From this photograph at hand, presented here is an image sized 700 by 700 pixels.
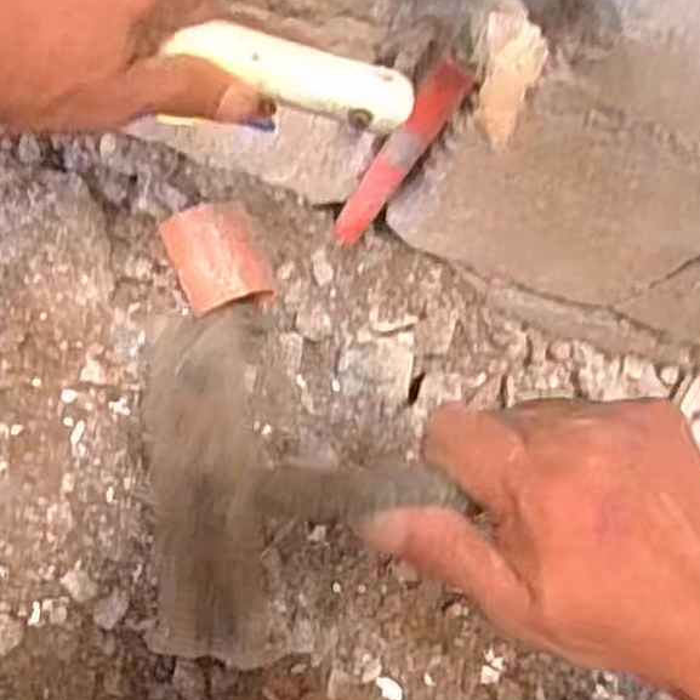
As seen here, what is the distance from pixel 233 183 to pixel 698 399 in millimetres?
402

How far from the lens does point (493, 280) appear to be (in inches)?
27.70

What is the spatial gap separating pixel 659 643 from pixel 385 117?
0.24 metres

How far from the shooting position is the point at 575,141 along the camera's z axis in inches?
20.10

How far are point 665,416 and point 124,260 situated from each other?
37.8cm

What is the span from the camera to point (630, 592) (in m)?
0.33

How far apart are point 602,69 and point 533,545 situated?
0.24m

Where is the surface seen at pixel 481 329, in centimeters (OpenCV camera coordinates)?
(9.5, -1.2, 73.1)

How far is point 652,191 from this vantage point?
21.17 inches

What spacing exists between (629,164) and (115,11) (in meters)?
0.29

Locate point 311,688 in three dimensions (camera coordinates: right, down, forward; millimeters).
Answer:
(-28, 238, 615)

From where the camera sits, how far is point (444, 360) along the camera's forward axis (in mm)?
721

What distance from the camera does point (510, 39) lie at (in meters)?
0.38

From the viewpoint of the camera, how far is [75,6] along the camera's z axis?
343 mm

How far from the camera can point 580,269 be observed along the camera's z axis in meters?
0.65

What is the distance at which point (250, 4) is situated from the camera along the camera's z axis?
459 mm

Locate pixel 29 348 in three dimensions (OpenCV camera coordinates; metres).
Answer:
(-0.211, 0.000, 0.569)
